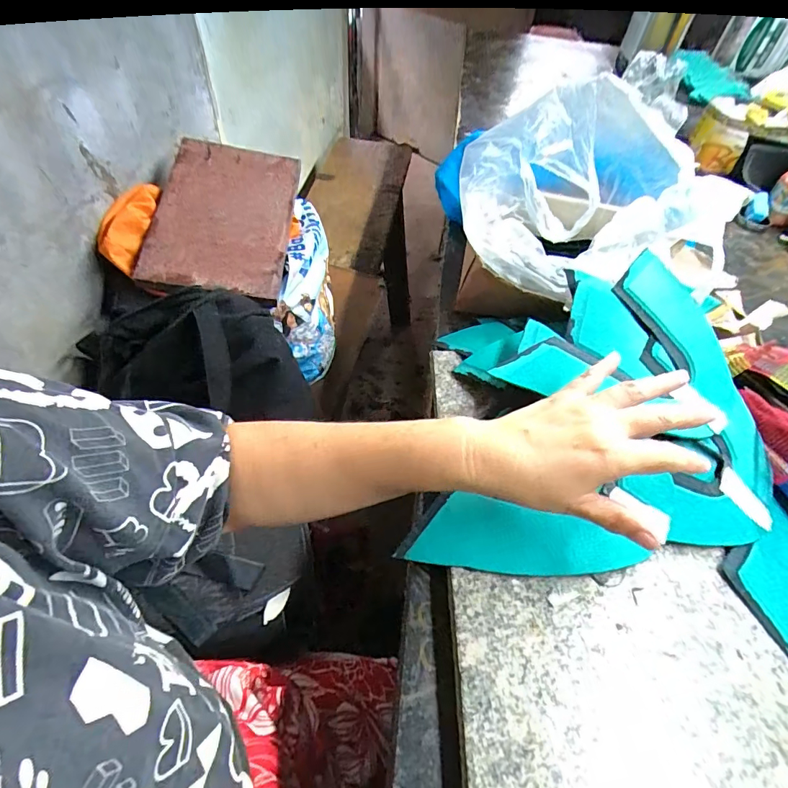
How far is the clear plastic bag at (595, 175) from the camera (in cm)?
46.9
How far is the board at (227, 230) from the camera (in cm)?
66.9
